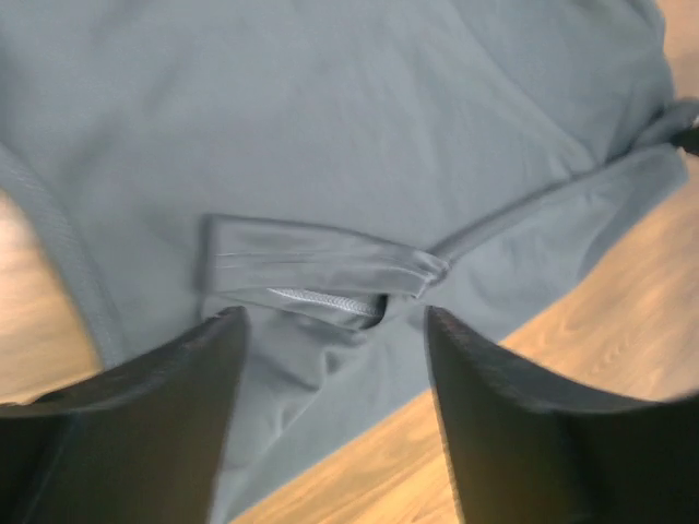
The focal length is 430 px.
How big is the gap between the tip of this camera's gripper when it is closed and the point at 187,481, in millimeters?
70

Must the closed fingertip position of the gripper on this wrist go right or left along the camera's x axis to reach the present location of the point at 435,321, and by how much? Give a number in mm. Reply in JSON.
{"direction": "right", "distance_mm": 32}

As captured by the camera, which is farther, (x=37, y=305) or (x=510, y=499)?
(x=37, y=305)

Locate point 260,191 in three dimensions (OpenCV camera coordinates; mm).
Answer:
(-48, -40, 221)

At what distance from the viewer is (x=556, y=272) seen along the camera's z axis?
377 mm

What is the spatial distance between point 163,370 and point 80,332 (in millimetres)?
123

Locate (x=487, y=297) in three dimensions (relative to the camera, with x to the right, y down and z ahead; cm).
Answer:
(10.4, 2.3, 32.9)

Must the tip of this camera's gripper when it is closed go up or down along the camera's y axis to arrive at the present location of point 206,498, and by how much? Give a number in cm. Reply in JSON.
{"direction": "down", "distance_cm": 4.3}

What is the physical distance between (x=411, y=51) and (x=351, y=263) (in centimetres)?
13.7

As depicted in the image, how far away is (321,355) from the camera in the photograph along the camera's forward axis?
9.93 inches

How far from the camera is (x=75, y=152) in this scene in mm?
176

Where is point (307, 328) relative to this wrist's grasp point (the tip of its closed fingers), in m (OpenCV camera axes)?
(-0.020, 0.018, 0.096)

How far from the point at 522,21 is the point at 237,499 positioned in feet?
1.234

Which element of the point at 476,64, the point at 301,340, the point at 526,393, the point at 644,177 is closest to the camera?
the point at 526,393

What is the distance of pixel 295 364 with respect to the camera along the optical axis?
0.244 m

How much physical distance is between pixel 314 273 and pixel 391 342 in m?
0.076

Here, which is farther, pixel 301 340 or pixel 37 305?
pixel 301 340

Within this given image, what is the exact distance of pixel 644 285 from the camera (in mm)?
479

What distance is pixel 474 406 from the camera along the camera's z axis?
91mm

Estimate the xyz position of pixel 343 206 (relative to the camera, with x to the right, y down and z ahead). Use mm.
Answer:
(-5, -36, 250)

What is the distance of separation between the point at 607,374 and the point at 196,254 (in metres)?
0.445

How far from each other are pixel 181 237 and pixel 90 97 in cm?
6.8

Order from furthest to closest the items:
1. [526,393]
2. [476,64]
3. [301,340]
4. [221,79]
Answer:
[476,64] → [301,340] → [221,79] → [526,393]

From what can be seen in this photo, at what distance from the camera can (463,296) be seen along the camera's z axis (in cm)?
31.4

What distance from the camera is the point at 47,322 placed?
0.580 ft

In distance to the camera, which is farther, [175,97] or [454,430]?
[175,97]

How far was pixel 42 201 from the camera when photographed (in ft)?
0.556
